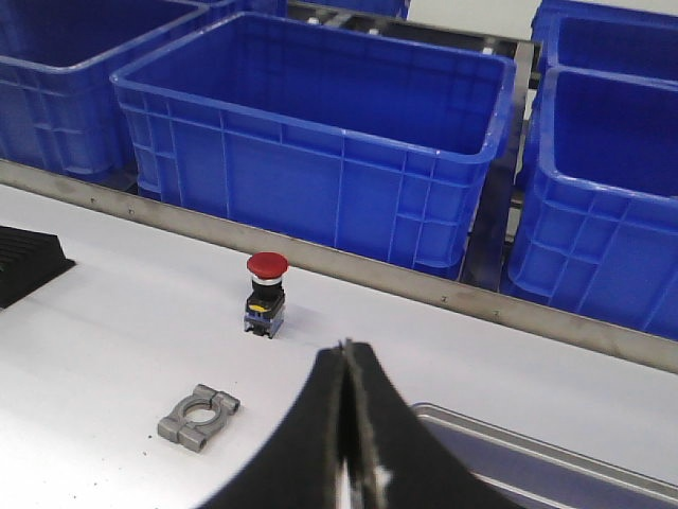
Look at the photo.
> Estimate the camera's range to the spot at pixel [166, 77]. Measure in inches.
That's 26.3in.
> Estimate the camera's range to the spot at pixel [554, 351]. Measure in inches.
That's 21.4in.
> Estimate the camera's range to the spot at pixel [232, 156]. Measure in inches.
That's 23.1in.
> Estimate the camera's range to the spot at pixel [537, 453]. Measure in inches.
That's 16.6in.
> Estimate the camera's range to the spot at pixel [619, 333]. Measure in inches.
That's 21.1in.
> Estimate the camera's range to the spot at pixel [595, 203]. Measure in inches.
That's 18.7in.
